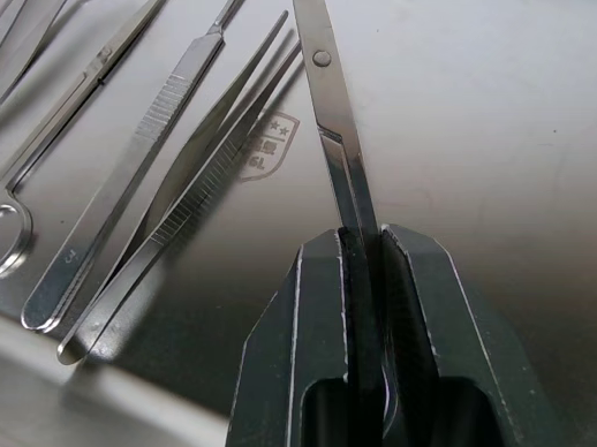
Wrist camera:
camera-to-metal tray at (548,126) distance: 4.6 in.
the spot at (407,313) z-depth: 2.8 in.
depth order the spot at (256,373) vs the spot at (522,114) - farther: The spot at (522,114).
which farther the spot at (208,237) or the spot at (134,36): The spot at (134,36).
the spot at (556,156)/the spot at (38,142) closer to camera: The spot at (556,156).
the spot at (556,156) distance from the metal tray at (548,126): 0.4 in.
